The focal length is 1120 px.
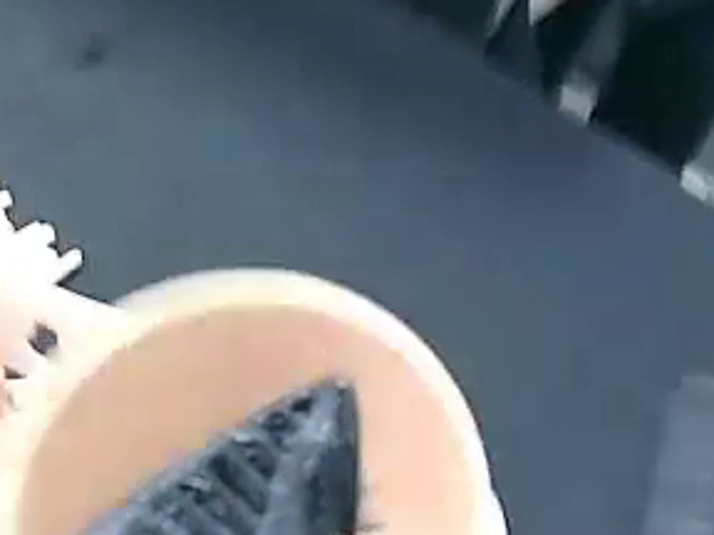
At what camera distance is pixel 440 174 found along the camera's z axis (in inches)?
19.49

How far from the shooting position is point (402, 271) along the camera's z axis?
18.31 inches

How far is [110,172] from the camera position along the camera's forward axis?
0.461m

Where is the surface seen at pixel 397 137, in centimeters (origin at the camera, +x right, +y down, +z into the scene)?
(1.8, -5.8, 50.1)

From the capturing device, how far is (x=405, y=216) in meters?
0.480

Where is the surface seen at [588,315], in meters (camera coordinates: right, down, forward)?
(0.098, 0.021, 0.473)

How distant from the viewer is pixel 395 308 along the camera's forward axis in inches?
17.91

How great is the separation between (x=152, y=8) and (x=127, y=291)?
0.151m

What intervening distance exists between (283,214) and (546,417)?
13.5 cm

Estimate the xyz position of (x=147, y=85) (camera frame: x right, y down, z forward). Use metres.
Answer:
(-0.090, -0.079, 0.489)

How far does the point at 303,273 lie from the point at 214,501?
0.344 metres

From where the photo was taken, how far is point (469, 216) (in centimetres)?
48.6

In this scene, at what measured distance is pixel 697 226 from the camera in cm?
50.9

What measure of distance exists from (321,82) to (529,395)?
17.1 centimetres

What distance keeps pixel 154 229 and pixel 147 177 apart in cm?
2.6

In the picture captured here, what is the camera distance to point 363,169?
19.20 inches

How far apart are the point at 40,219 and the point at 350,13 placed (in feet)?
0.600

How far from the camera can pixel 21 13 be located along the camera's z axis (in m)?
0.499
